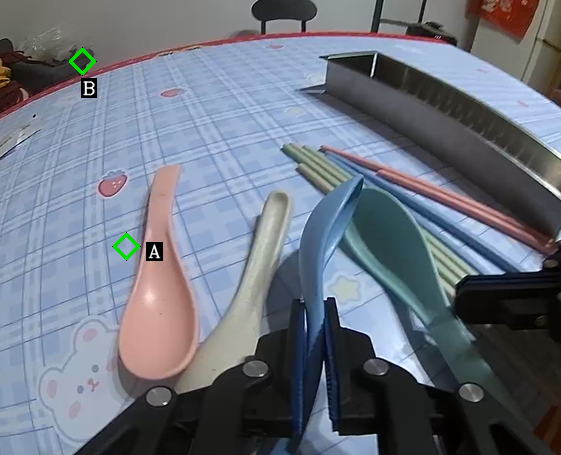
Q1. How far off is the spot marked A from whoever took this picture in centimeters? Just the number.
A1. 16.3

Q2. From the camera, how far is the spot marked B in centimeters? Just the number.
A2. 71.2

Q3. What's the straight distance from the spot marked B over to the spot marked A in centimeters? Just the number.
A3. 93.9

